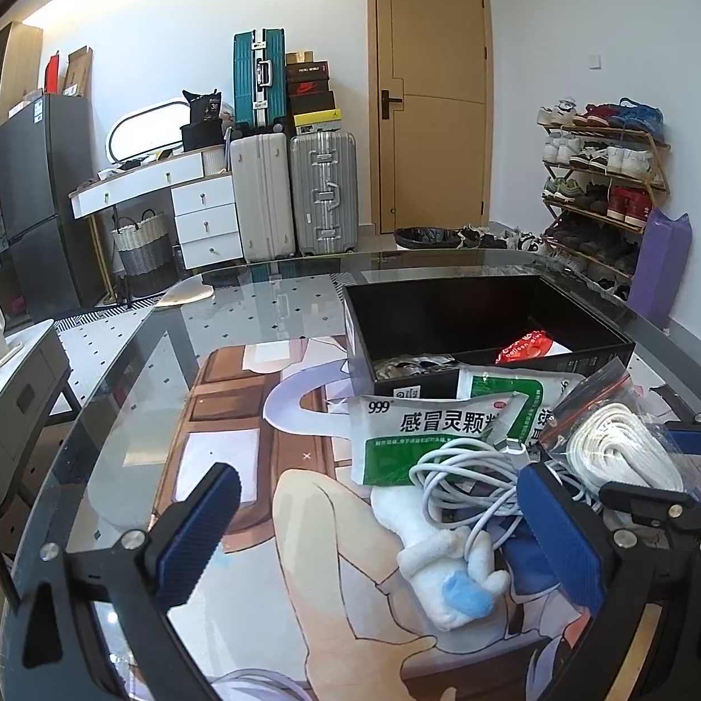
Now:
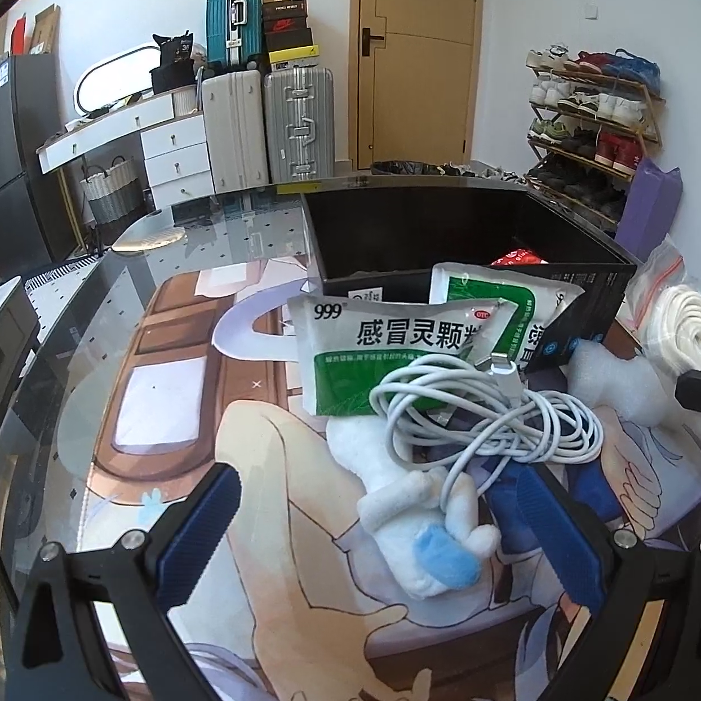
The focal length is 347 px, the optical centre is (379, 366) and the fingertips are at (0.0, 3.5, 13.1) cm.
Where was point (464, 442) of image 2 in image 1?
[484, 505]
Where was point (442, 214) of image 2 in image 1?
[465, 302]
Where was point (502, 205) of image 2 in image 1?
[518, 290]
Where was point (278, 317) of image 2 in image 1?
[322, 396]
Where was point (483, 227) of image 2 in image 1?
[501, 310]
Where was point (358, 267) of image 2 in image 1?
[392, 353]
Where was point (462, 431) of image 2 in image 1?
[483, 497]
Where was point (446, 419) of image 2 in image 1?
[469, 487]
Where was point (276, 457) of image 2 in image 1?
[326, 518]
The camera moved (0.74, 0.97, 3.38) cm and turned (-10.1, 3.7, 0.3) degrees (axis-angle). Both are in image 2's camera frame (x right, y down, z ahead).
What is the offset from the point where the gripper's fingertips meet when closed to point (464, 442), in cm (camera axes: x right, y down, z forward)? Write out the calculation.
In image 1: (484, 505)
Lens distortion: too large to triangulate
Depth by eye ~ 13.8 cm
Right of the camera = (x - centre x) * depth / focal length = (464 - 379) * 13.8 / 347 = 3.4 cm
Down from the camera = (y - centre y) * depth / focal length = (442 - 366) * 13.8 / 347 = 3.0 cm
Offset = (right, down, depth) - fingertips = (3.4, 3.0, 13.8) - (0.0, 3.5, 13.1) = (3.4, -0.5, 0.7) cm
Between the fingers? maybe
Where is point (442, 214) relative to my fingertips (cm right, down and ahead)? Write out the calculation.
In image 1: (465, 302)
Lens distortion: too large to triangulate
Depth by eye ~ 22.9 cm
Right of the camera ~ 4.5 cm
Down from the camera ~ -10.9 cm
Offset = (right, down, depth) - fingertips = (4.5, -10.9, 22.9) - (0.0, 3.5, 13.1) = (4.5, -14.4, 9.8) cm
Between the fingers? no
